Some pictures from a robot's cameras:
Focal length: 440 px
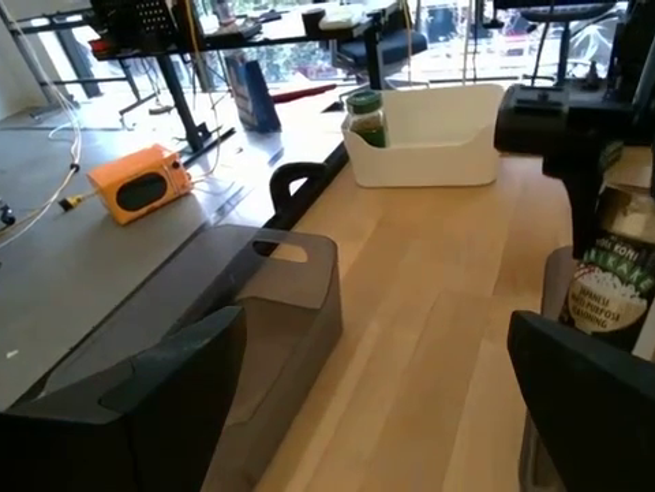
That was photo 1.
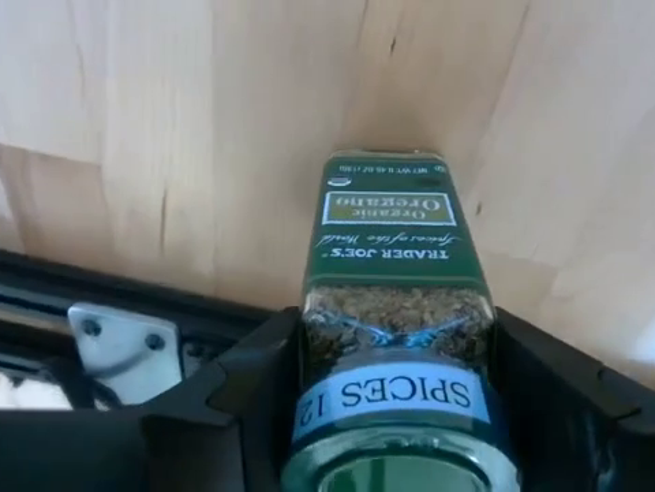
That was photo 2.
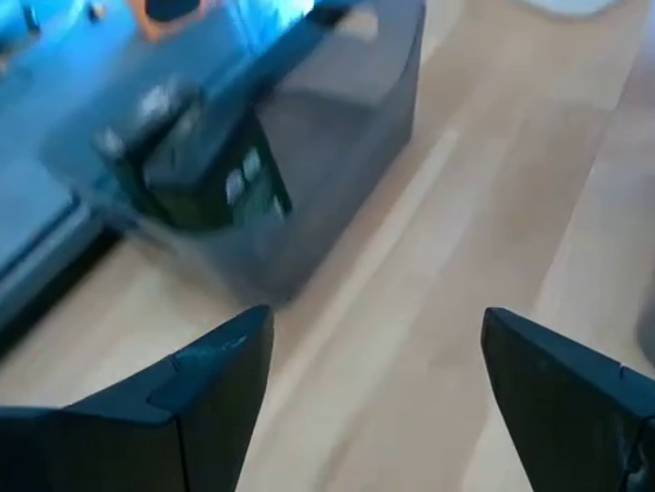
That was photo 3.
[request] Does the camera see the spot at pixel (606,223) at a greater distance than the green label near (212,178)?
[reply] Yes
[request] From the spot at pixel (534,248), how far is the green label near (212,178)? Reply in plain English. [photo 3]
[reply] Approximately 0.168 m.
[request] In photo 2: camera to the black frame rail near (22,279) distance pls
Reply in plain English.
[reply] 0.207 m.
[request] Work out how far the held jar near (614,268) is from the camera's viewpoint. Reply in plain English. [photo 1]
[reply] Estimated at 0.238 m.
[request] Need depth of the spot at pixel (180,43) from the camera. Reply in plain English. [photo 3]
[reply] Roughly 0.276 m.
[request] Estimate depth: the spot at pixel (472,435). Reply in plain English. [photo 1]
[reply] 0.287 m.
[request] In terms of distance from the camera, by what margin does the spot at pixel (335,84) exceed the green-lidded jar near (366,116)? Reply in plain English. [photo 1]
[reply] 2.745 m more distance.
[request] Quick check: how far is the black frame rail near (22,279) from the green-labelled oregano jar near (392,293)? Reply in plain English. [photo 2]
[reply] They're about 0.193 m apart.
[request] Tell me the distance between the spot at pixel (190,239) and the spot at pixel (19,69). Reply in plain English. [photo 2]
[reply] I'd say 0.087 m.
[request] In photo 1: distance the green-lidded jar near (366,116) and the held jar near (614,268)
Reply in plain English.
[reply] Estimated: 0.351 m.
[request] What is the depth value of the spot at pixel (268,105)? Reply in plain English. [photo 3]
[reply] About 0.344 m from the camera.
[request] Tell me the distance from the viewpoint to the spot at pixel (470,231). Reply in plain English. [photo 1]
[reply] The depth is 0.459 m.
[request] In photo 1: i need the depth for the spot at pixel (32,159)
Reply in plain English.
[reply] 3.503 m from the camera.
